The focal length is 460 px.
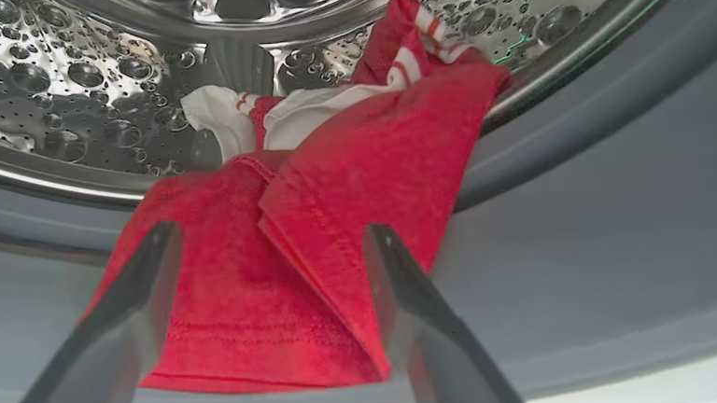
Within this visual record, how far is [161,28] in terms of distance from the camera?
365 mm

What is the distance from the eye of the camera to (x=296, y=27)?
39.7 cm

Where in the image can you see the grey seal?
(615, 206)

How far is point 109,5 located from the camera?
347mm

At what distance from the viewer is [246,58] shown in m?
0.382
